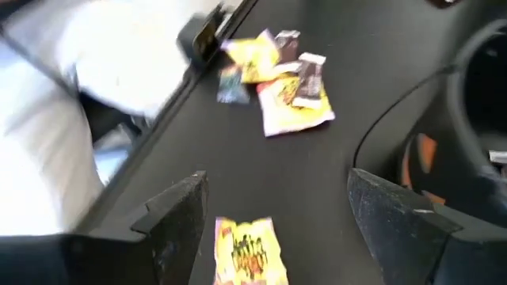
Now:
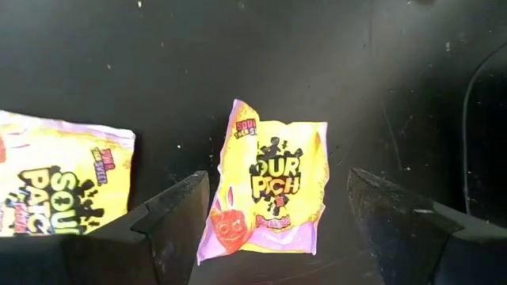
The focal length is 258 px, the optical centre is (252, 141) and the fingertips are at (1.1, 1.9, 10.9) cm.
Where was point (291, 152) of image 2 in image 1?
[254, 240]
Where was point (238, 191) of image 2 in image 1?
[228, 270]
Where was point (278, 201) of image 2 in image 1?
[253, 270]
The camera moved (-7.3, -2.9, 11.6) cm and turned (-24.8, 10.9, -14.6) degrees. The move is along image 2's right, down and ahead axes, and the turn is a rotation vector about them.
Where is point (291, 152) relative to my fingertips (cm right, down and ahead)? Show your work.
In image 1: (254, 240)
Lens distortion: small
Corrected for the turn = (254, 240) rotated by (24.8, -10.9, 14.6) degrees = (195, 117)
Parallax in x = 195 - 291 = -96 px
Pixels from centre = 195 - 252 = -57 px
Depth = (focal length · move right - pixels from centre · move ahead) / parallax = (258 · (-7.3) - (-57) · 11.6) / (-96) = (-1883.4 - (-661.2)) / (-96) = -1222.2 / (-96) = 12.7 cm
Right of the camera = (x - centre x) · depth / focal length = (291 - 252) · 12.7 / 258 = 1.9 cm
Down from the camera = (y - centre y) · depth / focal length = (152 - 141) · 12.7 / 258 = 0.5 cm
Offset = (right, down, depth) - fingertips = (1.9, 0.5, 12.7) - (1.1, 1.9, 10.9) = (0.8, -1.4, 1.8) cm
Would the fingertips close on that exact spot? no
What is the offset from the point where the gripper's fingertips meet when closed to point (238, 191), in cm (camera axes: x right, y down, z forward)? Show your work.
In image 1: (228, 270)
Lens distortion: small
Corrected for the turn = (228, 270) rotated by (24.8, -10.9, 14.6) degrees = (165, 137)
Parallax in x = 165 - 238 = -73 px
Pixels from centre = 165 - 252 = -87 px
Depth = (focal length · move right - pixels from centre · move ahead) / parallax = (258 · (-7.3) - (-87) · 11.6) / (-73) = (-1883.4 - (-1009.2)) / (-73) = -874.2 / (-73) = 12.0 cm
Right of the camera = (x - centre x) · depth / focal length = (238 - 252) · 12.0 / 258 = -0.7 cm
Down from the camera = (y - centre y) · depth / focal length = (191 - 141) · 12.0 / 258 = 2.3 cm
Offset = (right, down, depth) - fingertips = (-0.7, 2.3, 12.0) - (1.1, 1.9, 10.9) = (-1.8, 0.4, 1.1) cm
Would the fingertips close on that exact spot? maybe
